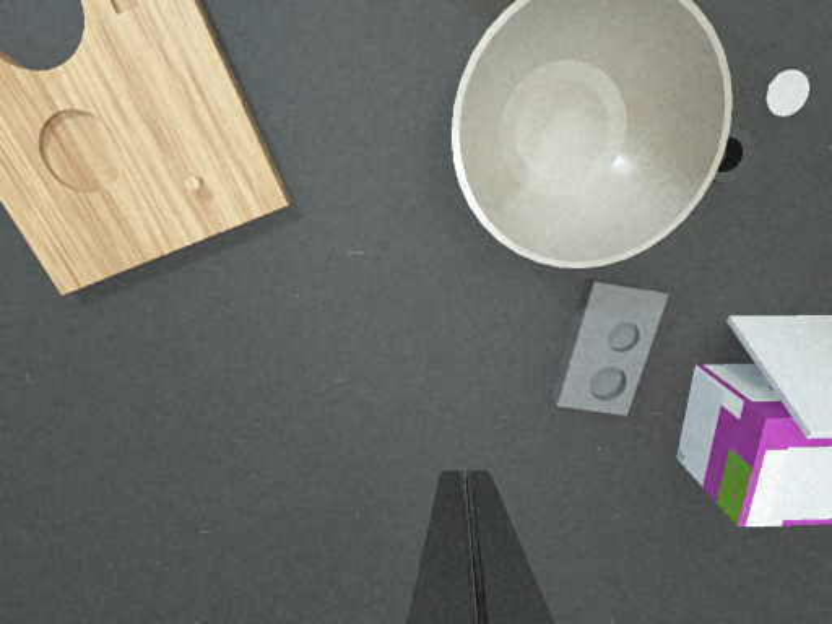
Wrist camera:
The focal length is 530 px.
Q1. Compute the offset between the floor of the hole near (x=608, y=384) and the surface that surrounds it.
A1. 7 millimeters

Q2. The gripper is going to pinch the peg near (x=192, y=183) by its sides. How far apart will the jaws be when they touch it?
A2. 6 millimeters

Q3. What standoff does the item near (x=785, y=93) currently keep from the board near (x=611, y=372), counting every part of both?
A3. 102 millimeters

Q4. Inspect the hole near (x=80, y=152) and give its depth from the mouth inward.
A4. 4 millimeters

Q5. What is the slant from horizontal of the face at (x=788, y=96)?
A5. 0°

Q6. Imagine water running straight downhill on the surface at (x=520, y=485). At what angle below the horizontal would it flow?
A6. 0°

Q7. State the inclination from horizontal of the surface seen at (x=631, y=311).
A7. 0°

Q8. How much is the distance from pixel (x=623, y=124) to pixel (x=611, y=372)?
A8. 137 millimeters

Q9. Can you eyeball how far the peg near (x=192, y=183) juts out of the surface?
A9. 7 millimeters

